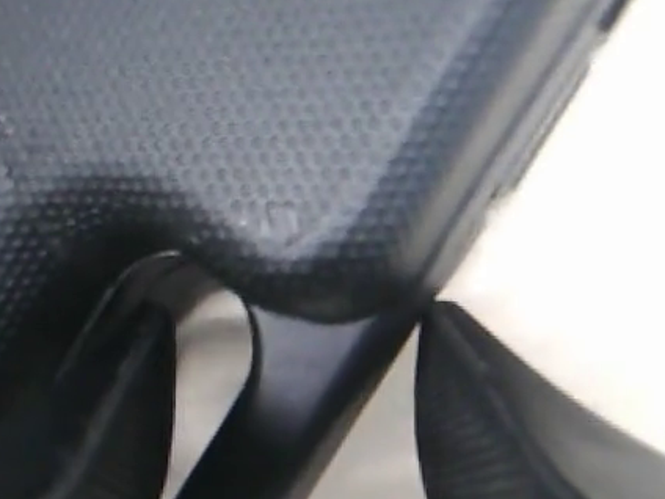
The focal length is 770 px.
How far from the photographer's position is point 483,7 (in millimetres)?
78

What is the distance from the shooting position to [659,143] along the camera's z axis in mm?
130

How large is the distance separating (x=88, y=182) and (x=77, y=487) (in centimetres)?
3.3

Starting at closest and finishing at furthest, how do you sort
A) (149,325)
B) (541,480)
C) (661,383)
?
1. (541,480)
2. (149,325)
3. (661,383)

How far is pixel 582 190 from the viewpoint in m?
0.13

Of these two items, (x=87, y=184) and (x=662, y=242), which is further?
(x=662, y=242)

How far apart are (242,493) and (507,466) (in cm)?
3.4

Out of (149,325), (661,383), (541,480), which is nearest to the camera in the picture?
(541,480)

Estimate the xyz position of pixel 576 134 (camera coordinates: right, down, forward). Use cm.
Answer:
(4.1, -2.0, 13.4)

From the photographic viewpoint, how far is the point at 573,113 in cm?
13.4

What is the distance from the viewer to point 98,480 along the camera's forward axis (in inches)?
2.89

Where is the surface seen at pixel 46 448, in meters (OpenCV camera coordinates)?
(-0.027, 0.019, 0.075)

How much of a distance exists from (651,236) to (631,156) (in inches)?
0.53

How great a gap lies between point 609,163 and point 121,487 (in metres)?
0.09

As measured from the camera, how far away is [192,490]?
99 mm

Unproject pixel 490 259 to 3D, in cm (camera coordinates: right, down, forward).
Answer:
(2.7, 0.2, 13.7)

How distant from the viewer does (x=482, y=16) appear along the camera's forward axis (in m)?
0.08

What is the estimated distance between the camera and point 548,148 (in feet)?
0.44

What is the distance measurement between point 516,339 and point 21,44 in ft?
0.30

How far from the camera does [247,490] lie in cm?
9.7

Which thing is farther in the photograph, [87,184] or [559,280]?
[559,280]

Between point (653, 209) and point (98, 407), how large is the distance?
93 millimetres
